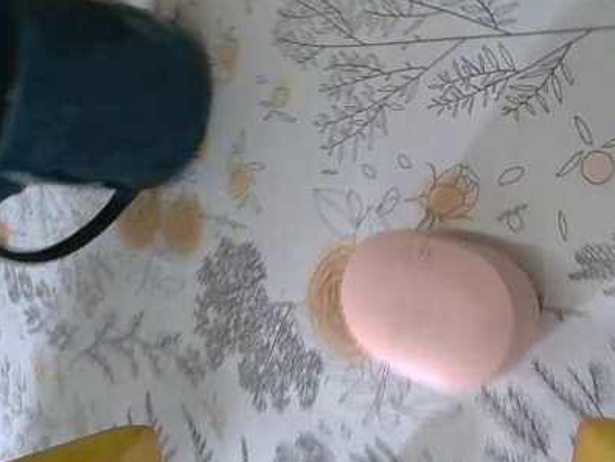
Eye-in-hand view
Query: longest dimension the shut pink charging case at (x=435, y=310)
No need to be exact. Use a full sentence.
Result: The estimate for the length of the shut pink charging case at (x=435, y=310) is 6 centimetres.
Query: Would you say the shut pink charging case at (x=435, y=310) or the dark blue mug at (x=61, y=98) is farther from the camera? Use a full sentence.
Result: Given the shut pink charging case at (x=435, y=310) and the dark blue mug at (x=61, y=98), the farther one from the lens is the dark blue mug.
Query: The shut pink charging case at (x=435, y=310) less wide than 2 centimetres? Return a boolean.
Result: false
